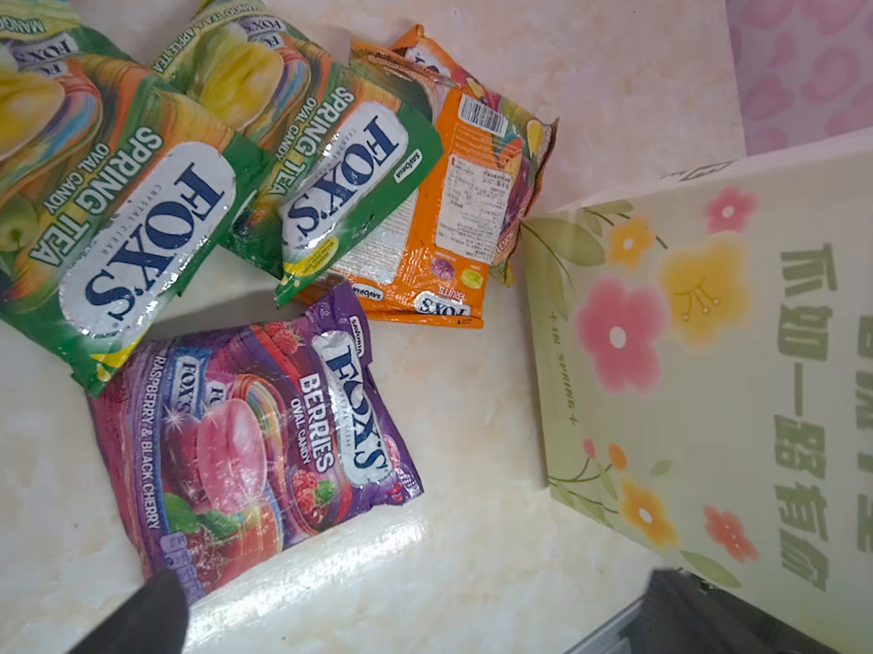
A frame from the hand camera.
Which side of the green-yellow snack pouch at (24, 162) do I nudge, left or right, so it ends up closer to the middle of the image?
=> Left.
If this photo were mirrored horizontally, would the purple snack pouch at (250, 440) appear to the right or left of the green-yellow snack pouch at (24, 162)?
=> Left.
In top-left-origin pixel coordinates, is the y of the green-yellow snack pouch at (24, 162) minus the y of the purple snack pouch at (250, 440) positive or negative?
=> Negative.
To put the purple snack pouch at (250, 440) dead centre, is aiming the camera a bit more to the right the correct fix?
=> No.
